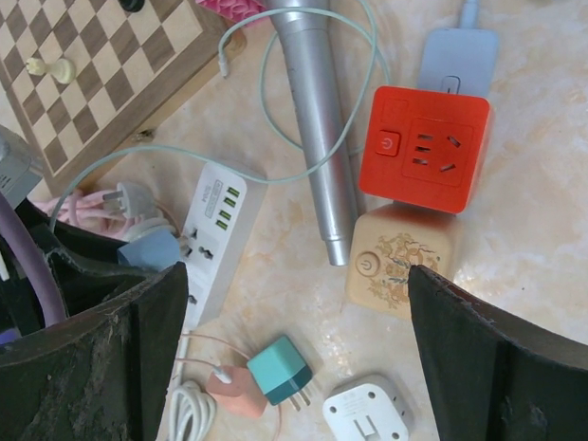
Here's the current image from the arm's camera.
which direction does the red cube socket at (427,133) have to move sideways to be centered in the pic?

left

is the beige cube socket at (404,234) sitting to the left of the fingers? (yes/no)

no

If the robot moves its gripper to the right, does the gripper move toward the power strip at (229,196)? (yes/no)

no

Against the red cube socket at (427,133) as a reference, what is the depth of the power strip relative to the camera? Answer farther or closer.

farther

